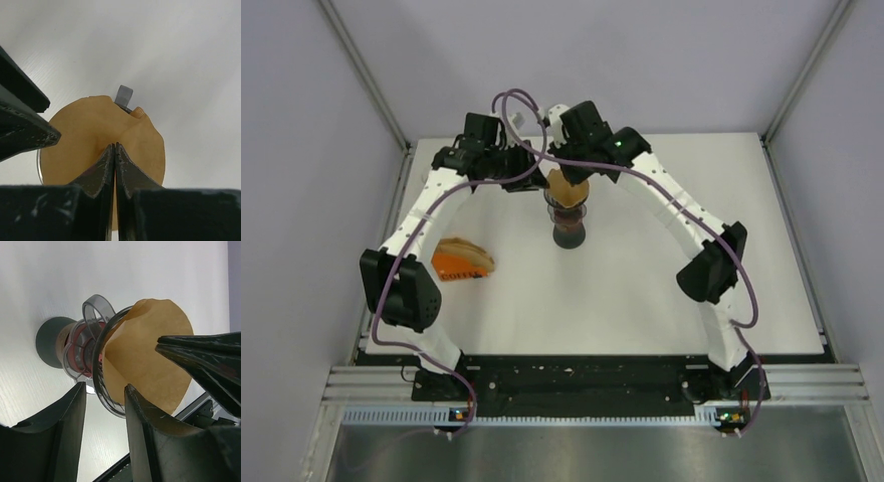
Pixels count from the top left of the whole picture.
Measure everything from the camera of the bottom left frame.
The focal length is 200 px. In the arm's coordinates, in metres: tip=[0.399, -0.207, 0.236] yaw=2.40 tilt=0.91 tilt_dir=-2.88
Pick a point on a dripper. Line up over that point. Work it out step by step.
Dripper: at (85, 344)
Where the gripper would land: (99, 384)
Gap right in the image ≈ 0.016 m (measured parallel to the ground, though from here the point appears left of the landing spot)
Gap up in the image ≈ 0.030 m
Image right, in the arm's axes = (cos(yaw), sin(yaw)) = (cos(2.40), sin(2.40)) = (-0.737, 0.675)
Image up, in the arm's axes = (-sin(yaw), cos(yaw)) = (-0.675, -0.737)
Move = gap right × image right + gap up × image up = 0.016 × (-0.737, 0.675) + 0.030 × (-0.675, -0.737) = (-0.032, -0.011) m
Target = tip + move = (0.399, -0.207) + (-0.032, -0.011) = (0.367, -0.218) m
Length of the move = √((-0.032)² + (-0.011)²) = 0.034 m
Lined up already (within 0.02 m)? 0.034 ≥ 0.02, so no
